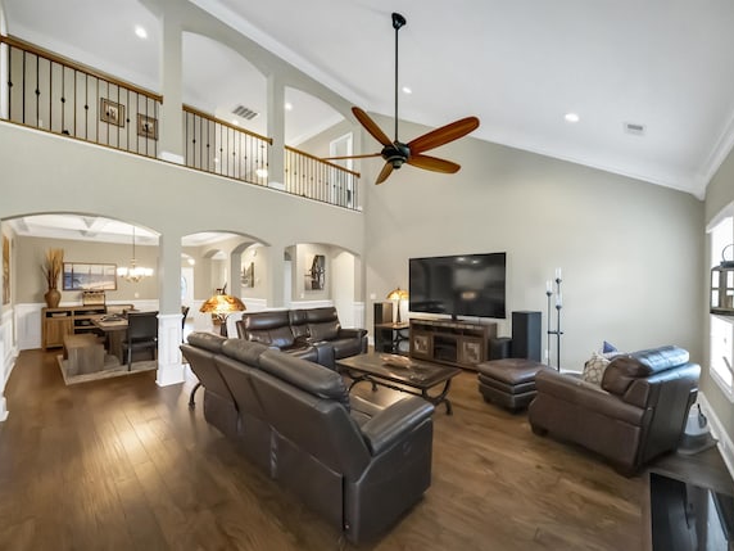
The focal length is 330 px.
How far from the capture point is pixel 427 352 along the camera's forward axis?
5750mm

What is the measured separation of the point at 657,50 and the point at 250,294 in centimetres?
888

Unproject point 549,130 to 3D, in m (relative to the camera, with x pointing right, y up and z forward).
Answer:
(2.45, 1.94, 4.26)

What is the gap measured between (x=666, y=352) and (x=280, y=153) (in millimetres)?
5808

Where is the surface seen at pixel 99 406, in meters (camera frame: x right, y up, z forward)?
(-2.98, -1.46, 3.80)

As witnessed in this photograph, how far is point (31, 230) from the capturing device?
6.92 meters

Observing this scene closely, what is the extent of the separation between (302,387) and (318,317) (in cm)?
407

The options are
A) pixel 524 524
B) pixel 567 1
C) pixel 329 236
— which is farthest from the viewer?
pixel 329 236

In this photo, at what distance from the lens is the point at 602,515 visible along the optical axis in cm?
195

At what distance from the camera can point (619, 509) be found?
6.54 feet

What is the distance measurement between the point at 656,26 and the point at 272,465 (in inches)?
153

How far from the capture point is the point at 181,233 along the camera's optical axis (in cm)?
470

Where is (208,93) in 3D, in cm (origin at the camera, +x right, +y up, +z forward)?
(-333, 385, 706)

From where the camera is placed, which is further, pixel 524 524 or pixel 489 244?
pixel 489 244

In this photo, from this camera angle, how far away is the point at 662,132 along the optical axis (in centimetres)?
310

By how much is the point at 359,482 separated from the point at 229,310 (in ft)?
10.0

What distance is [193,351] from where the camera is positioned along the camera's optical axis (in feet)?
9.52

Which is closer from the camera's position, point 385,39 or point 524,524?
point 524,524

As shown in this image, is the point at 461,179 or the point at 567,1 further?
the point at 461,179

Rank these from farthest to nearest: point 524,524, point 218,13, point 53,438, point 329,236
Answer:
1. point 329,236
2. point 218,13
3. point 53,438
4. point 524,524

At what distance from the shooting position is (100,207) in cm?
403

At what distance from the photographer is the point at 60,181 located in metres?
3.80

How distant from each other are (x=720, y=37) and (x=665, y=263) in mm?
3037
